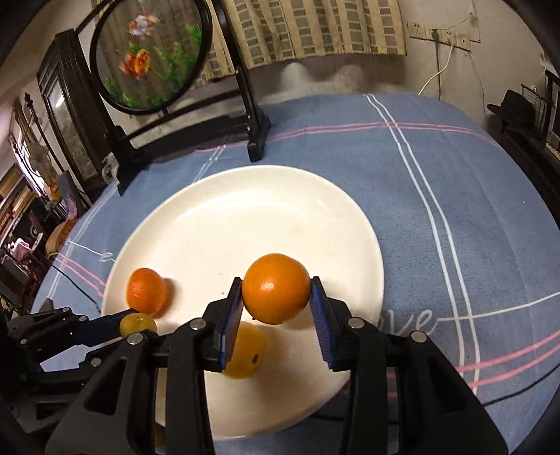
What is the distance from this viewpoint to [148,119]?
3.375 ft

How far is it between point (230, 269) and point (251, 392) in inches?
4.15

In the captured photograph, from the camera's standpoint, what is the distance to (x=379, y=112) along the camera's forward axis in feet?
1.005

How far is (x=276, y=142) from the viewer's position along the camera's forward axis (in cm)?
33.1

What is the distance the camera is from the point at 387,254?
0.155 meters

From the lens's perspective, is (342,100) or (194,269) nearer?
(194,269)

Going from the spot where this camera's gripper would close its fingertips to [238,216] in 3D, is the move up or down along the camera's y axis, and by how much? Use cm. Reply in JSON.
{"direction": "up", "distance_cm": 4.9}

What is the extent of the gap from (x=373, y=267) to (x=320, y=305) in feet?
0.175

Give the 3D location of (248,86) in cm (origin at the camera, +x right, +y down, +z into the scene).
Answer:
(-4.6, -23.0, 29.1)

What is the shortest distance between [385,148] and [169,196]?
1.054ft

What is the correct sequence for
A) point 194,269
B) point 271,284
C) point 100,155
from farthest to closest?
1. point 100,155
2. point 194,269
3. point 271,284

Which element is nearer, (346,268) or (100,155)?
(346,268)

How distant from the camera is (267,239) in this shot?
0.196 m

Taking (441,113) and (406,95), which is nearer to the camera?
(441,113)

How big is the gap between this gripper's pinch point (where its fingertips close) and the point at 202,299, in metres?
0.082

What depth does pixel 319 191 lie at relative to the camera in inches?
7.47

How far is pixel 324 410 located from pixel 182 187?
33.9 centimetres

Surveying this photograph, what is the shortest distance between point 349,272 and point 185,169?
340 millimetres

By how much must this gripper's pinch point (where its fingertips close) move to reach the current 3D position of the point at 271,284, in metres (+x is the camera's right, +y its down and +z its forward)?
(-0.004, -0.009, -0.028)

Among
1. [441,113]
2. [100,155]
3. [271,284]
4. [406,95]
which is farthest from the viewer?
[100,155]

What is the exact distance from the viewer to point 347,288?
13.8 cm

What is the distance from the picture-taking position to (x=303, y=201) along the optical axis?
0.199m

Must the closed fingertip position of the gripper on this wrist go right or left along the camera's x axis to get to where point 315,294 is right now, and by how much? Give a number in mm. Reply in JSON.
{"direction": "right", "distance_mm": 18}

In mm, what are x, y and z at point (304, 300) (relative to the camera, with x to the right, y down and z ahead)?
(14, 37, 107)

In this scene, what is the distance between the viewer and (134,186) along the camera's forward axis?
39.3 cm

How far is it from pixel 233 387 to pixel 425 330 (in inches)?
5.33

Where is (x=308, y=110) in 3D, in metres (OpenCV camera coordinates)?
(0.064, -0.242, 0.389)
